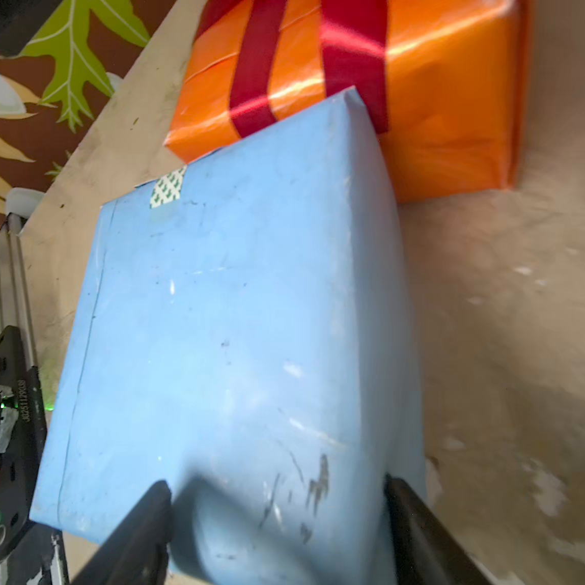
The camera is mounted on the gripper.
Find the gripper-frame vertical offset from the pointing axis to the red ribbon at (355, 20). Use a full sentence.
Answer:
The end-effector-frame vertical offset from the gripper line to the red ribbon at (355, 20) comes out to 12 centimeters up.
Does the TCP fall short of the red ribbon at (355, 20) after 4.5 centimeters along its heading? Return a boolean.
Answer:
True
So is the red ribbon at (355, 20) left of the fingers, or right of them? Use a full sentence.
Answer:
Compared with the jaws, the red ribbon at (355, 20) is off to the right.
